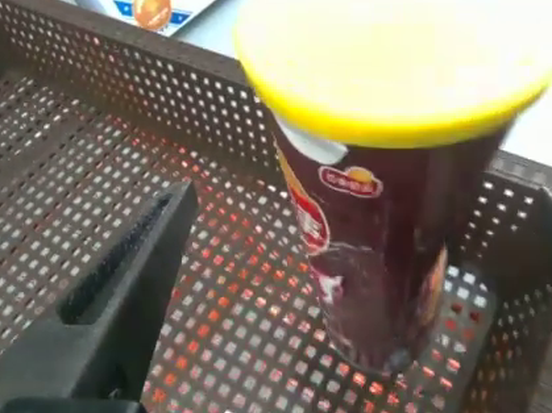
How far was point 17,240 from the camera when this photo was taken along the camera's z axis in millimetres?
347

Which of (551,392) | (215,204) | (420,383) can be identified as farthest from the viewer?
(215,204)

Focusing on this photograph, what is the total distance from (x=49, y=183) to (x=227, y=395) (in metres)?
0.232

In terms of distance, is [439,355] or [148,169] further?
[148,169]

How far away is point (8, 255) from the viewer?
13.41 inches

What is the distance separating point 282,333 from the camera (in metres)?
0.271

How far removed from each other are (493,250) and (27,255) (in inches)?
12.80

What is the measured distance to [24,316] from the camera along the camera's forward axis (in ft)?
1.022

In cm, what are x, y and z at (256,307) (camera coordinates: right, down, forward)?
(-1.2, 6.6, 28.4)

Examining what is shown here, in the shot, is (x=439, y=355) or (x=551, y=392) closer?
(x=551, y=392)

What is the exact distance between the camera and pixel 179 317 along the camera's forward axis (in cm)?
28.9

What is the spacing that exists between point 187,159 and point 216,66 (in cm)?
8.5

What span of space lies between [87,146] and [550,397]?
1.224 ft

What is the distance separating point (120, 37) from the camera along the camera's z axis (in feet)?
1.103

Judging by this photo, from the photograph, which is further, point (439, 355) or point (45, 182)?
point (45, 182)

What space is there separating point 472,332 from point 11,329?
299 mm

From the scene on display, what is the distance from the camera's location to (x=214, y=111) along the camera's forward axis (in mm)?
322

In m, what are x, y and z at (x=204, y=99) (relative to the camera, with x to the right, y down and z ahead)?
(-0.049, -0.075, 0.320)

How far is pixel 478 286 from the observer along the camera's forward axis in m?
0.260

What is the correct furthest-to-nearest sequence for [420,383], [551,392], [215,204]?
[215,204]
[420,383]
[551,392]

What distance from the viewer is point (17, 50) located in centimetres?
43.3

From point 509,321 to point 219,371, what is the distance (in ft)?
0.564

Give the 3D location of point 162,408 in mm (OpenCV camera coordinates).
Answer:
(-65, 119, 258)
